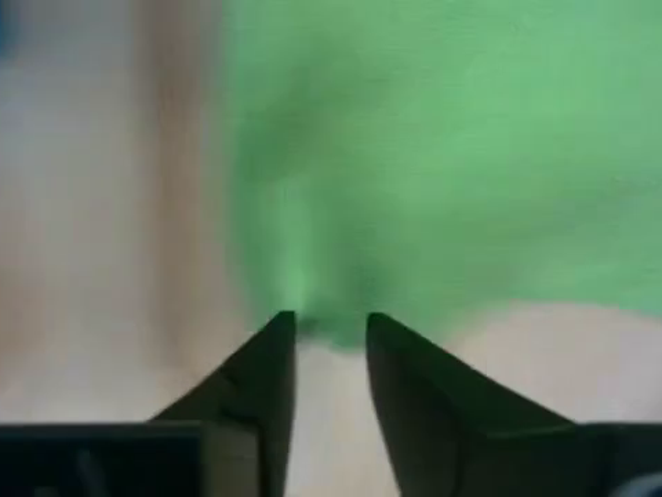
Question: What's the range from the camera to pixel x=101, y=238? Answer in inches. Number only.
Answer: 6

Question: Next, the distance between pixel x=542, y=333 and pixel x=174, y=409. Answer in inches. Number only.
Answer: 7

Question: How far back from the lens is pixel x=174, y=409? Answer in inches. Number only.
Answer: 2

